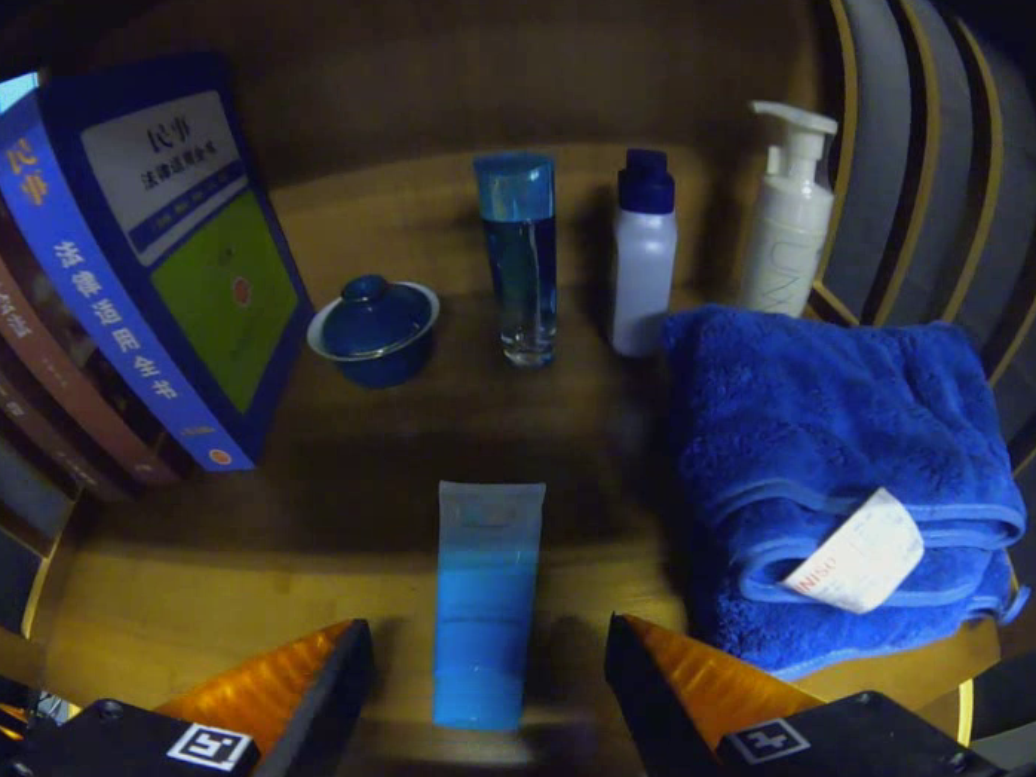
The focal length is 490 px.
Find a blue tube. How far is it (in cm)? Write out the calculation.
Position in the image: (484, 597)
Endpoints: (436, 601), (534, 609)
Apparent size = √((534 − 436)² + (609 − 601)²) = 98 px
True size ≈ 3.7 cm
Distance = focal length × true size / apparent size = 490 × 3.7 / 98 = 18.5 cm
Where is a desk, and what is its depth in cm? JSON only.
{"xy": [198, 597], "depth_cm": 19.4}
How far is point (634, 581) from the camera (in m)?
0.183
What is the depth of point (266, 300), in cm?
27.4
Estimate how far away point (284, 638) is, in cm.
17.9
